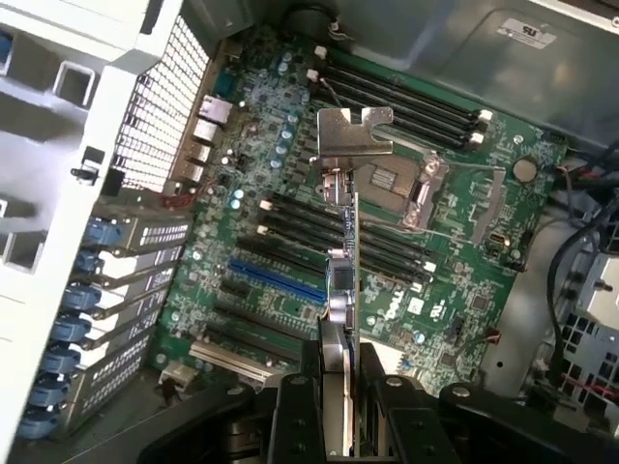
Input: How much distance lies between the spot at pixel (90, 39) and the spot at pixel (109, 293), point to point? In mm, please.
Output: Best guess: 261 millimeters.
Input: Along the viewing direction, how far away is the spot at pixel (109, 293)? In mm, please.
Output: Approximately 233 millimeters.
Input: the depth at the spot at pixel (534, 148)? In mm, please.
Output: The spot at pixel (534, 148) sits about 326 millimeters away.
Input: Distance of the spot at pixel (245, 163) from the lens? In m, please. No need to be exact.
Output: Roughly 0.33 meters.
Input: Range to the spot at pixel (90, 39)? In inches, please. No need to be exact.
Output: About 14 inches.
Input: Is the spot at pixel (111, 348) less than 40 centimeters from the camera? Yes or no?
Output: yes
